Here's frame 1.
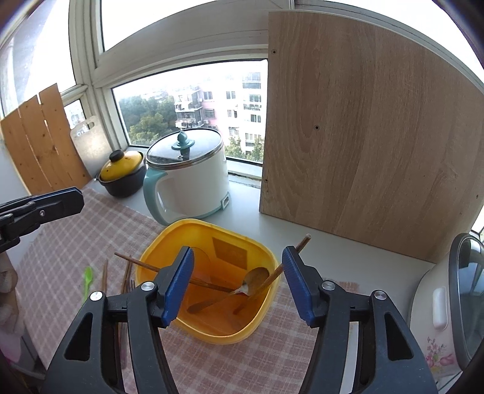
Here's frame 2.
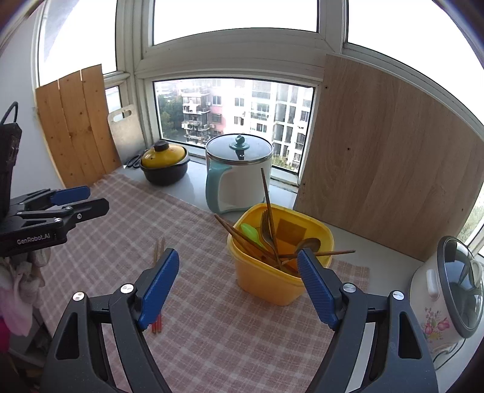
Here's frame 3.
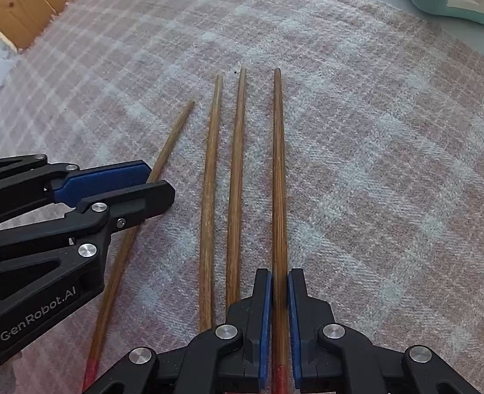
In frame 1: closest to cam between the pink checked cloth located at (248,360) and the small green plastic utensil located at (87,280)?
the pink checked cloth
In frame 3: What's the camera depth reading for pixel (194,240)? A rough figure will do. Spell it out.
six inches
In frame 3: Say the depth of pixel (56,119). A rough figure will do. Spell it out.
nine inches
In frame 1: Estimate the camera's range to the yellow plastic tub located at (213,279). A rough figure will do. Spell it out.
twelve inches
